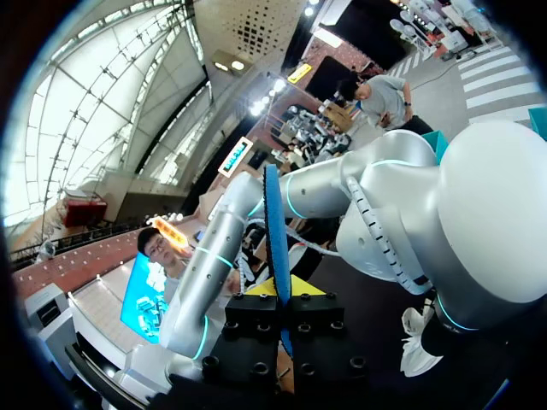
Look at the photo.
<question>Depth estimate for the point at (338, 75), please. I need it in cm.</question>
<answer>Depth: 469.3 cm.</answer>
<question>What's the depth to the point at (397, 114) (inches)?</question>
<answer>The camera is 49.6 in from the point at (397, 114).</answer>
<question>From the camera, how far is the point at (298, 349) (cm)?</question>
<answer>Depth: 5.5 cm.</answer>
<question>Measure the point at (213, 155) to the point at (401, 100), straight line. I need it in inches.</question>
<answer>The distance is about 269.4 in.</answer>
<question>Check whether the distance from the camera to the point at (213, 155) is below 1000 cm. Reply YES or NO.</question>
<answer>YES</answer>
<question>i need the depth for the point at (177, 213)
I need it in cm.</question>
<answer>669.2 cm or so.</answer>
